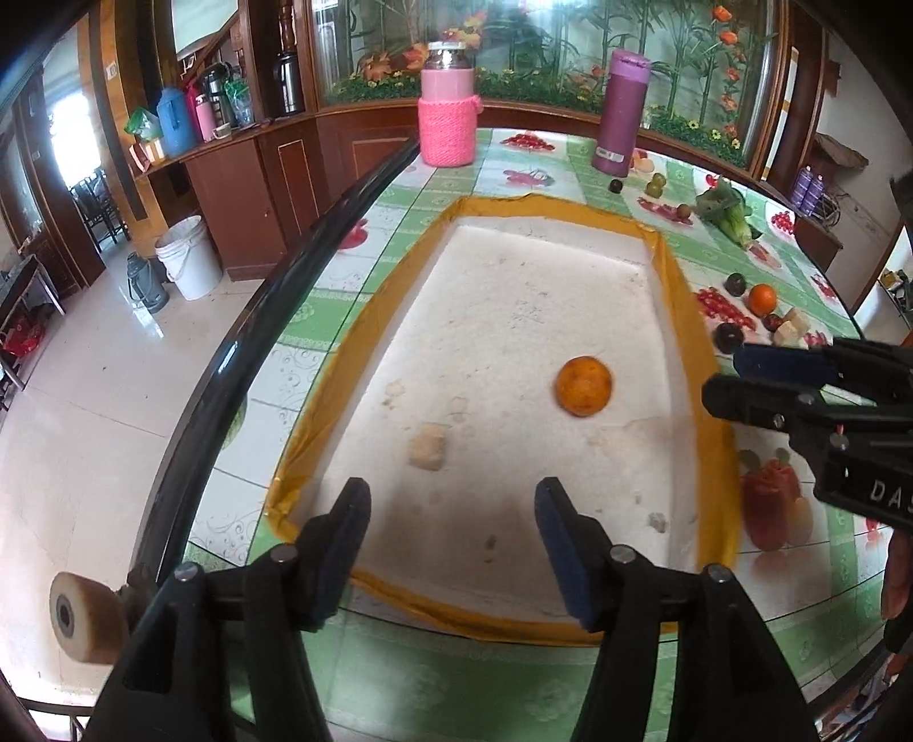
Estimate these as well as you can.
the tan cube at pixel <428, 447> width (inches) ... 0.8
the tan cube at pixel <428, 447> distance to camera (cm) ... 17.4
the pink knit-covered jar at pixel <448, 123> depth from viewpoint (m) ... 0.346
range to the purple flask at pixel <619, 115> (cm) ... 34.6
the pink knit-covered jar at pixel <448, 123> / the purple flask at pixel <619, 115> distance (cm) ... 25.9
